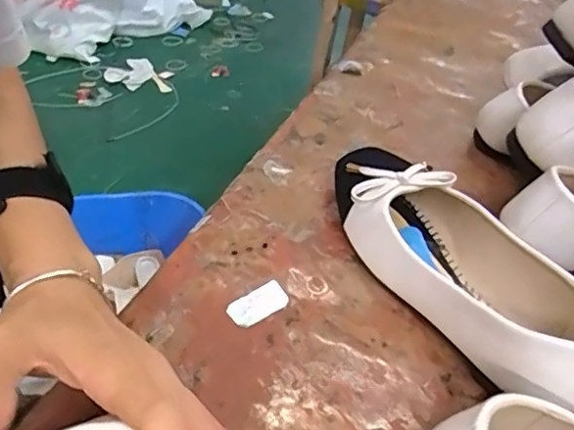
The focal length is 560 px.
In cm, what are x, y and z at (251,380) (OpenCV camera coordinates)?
(-2.0, 9.3, 32.4)

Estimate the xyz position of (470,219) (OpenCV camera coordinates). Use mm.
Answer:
(128, 3, 393)

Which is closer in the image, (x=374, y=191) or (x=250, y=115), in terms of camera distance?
(x=374, y=191)

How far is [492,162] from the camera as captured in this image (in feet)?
1.642

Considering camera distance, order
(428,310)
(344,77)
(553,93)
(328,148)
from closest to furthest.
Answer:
1. (428,310)
2. (553,93)
3. (328,148)
4. (344,77)

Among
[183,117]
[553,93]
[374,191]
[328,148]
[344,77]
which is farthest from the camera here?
[183,117]

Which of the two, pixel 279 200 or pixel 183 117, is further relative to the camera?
pixel 183 117

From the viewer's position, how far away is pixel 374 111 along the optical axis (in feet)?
1.814

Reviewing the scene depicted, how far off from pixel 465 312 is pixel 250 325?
0.417 ft

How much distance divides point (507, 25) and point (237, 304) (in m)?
0.654

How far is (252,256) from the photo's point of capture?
0.385m

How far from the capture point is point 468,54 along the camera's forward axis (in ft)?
2.265

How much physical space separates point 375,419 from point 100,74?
1.828m

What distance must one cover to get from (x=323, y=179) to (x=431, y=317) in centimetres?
15.3

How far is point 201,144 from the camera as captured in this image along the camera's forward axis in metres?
2.054

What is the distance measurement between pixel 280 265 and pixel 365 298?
6.1 centimetres

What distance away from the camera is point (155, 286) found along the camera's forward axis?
363mm

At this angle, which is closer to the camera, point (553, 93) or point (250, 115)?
point (553, 93)

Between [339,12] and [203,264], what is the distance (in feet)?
4.173

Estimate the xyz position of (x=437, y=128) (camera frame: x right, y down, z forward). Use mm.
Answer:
(146, -84, 542)

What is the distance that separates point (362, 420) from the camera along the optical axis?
310 millimetres

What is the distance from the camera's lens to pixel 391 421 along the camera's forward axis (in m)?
0.311

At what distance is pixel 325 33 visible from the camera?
1.547 metres
